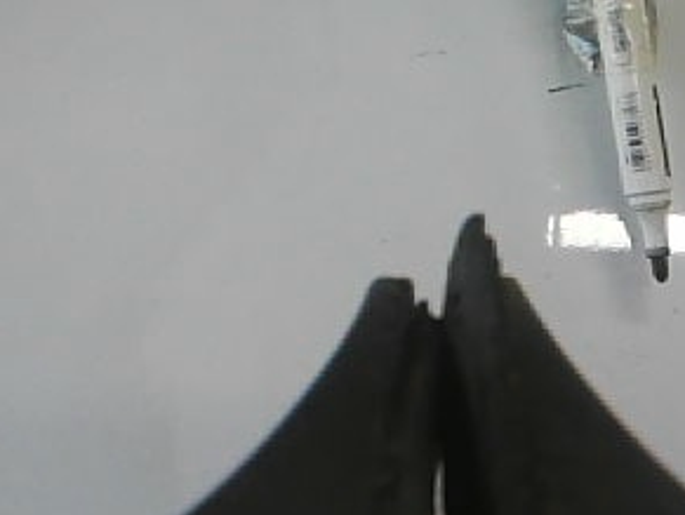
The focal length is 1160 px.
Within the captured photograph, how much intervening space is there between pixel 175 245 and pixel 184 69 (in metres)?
0.056

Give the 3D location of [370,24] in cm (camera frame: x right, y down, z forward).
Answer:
(0.9, -7.4, 36.7)

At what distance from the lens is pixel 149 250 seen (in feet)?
1.215

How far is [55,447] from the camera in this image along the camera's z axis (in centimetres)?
37.1

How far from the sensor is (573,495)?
0.076 m

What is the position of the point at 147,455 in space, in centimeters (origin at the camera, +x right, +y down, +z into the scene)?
(-5.8, 5.8, 36.9)

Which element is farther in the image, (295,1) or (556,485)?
(295,1)

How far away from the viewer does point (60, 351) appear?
14.63 inches

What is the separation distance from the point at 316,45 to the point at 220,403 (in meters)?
0.114

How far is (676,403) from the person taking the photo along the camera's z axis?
1.162 ft

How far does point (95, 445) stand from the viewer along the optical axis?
1.214ft

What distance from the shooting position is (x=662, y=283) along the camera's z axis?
0.344 meters

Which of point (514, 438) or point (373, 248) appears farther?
point (373, 248)

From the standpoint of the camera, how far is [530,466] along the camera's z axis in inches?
3.12

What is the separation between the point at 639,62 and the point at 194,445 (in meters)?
0.177

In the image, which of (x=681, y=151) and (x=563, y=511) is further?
(x=681, y=151)

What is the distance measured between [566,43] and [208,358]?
0.488 ft

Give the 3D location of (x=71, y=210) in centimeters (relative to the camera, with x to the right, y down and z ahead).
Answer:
(-8.4, -1.5, 37.3)

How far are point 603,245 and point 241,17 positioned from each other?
13.6 centimetres

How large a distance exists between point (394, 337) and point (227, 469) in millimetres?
276

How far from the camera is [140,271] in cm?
37.0
